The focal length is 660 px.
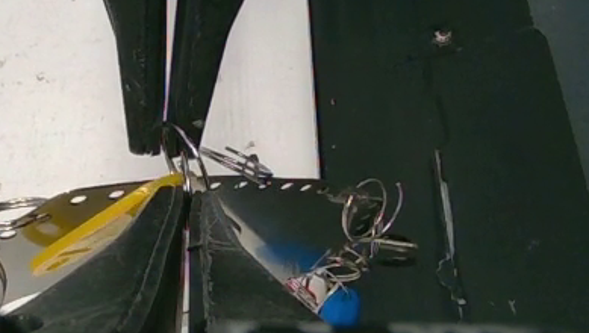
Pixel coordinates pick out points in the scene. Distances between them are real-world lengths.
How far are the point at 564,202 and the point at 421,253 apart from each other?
76 millimetres

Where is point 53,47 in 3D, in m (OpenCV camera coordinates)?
(-0.161, -0.079, 0.419)

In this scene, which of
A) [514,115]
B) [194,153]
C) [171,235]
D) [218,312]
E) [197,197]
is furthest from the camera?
[514,115]

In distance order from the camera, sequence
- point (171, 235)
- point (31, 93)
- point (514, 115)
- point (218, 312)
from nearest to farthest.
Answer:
point (218, 312) → point (171, 235) → point (514, 115) → point (31, 93)

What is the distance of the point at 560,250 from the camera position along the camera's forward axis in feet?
1.116

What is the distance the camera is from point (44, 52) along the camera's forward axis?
418 mm

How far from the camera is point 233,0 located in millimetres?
139

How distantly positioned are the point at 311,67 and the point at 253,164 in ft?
0.244

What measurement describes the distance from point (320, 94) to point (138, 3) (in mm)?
256

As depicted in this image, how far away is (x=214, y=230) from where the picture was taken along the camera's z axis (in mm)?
113

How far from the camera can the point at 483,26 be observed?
1.296 feet

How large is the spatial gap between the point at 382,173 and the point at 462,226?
0.049 m

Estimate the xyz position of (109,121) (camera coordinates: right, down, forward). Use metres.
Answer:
(-0.114, -0.027, 0.392)

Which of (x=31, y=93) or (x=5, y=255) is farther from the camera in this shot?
(x=31, y=93)

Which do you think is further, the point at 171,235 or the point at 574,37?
the point at 574,37

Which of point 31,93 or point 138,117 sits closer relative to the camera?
point 138,117

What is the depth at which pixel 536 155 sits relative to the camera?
0.361 meters

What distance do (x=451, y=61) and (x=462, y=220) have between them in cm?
9.6

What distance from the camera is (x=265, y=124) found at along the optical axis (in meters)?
0.383

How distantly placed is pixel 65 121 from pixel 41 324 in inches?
13.58

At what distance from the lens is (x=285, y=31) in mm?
409

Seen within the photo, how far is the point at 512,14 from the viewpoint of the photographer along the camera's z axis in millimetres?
397

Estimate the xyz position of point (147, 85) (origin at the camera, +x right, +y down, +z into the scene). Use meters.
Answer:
(-0.035, -0.019, 0.150)
